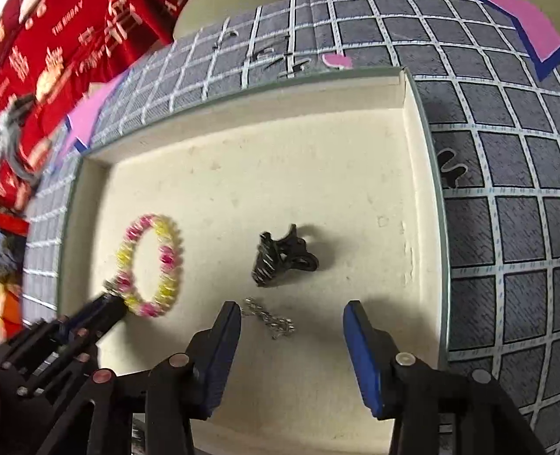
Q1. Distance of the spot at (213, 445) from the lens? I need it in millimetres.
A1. The camera is 113 mm from the spot at (213, 445).

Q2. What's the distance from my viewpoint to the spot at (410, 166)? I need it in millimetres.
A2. Around 132 mm.

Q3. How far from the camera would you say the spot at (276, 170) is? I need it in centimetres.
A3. 16.1 cm or so.

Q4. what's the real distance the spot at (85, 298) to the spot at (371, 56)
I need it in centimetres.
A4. That's roughly 32.2 cm.

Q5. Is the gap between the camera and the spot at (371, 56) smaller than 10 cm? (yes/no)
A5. no

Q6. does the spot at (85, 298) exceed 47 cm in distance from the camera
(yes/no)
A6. no

